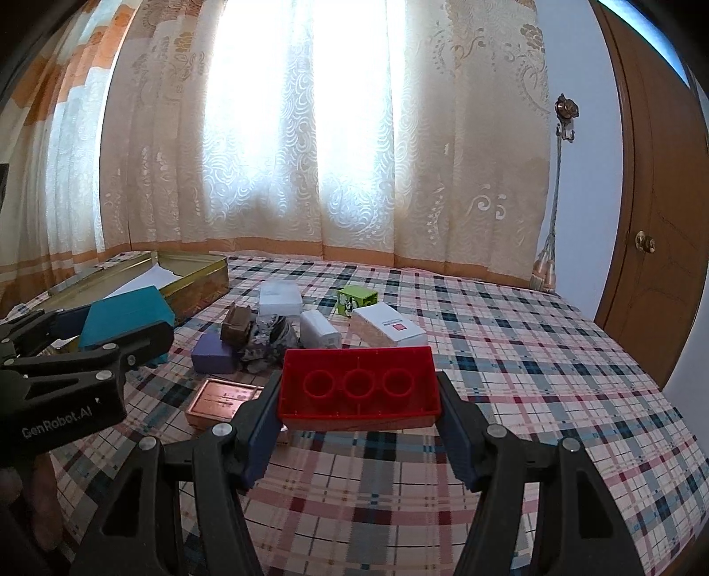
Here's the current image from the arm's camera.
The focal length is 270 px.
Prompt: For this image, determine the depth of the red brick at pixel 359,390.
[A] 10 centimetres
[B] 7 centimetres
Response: A

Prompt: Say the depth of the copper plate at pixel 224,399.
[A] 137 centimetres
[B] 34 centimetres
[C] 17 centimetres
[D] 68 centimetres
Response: C

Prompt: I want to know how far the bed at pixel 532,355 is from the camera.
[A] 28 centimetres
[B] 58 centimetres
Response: A

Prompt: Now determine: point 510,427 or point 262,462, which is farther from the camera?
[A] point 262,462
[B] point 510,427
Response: B

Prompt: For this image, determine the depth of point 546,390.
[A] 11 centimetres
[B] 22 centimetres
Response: B

